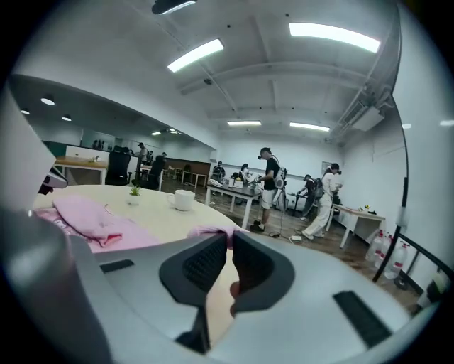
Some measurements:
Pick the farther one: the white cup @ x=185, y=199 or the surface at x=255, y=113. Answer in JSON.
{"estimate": "surface at x=255, y=113"}
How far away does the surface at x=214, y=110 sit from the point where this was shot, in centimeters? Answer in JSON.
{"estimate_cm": 384.9}
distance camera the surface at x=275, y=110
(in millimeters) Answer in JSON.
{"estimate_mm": 3061}
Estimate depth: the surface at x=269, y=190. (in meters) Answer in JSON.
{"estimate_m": 1.940}
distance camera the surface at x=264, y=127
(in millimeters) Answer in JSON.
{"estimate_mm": 4126}
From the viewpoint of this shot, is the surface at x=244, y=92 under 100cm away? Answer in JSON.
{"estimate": false}
